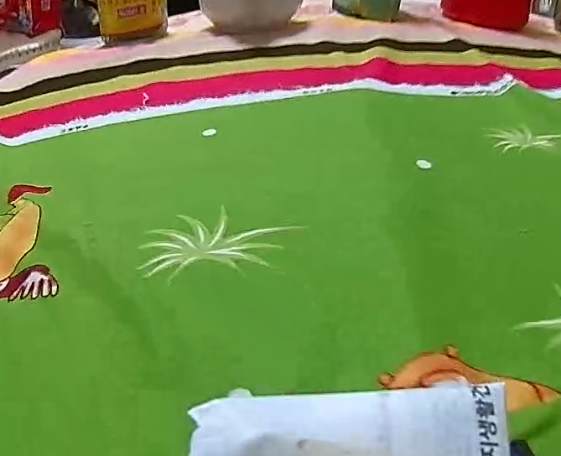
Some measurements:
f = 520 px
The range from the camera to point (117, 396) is 17.9 cm.
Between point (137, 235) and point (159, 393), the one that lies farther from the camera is point (137, 235).
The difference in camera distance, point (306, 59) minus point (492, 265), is 26.7 cm.
